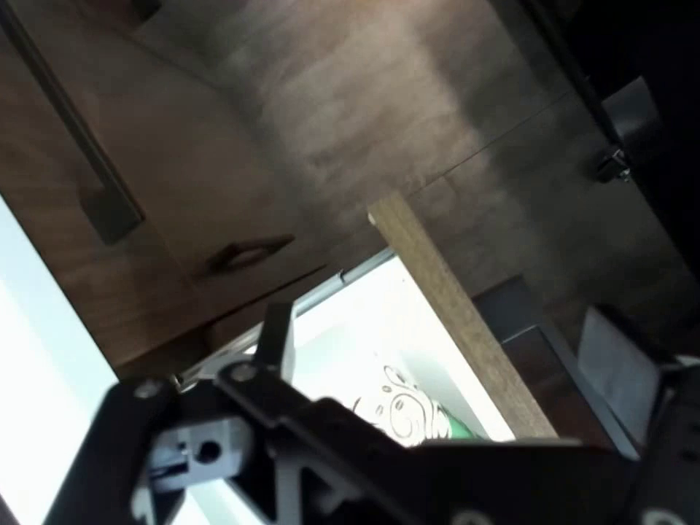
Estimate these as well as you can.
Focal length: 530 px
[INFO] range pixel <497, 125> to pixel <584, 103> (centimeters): 16
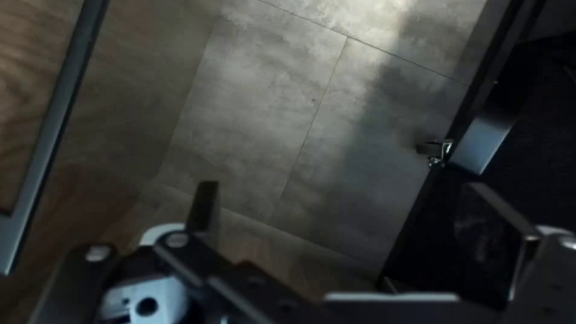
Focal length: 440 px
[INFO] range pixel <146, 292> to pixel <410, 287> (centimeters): 93
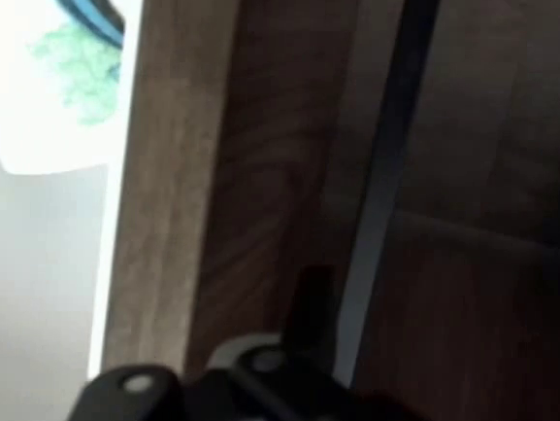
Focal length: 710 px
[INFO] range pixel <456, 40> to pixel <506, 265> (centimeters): 31
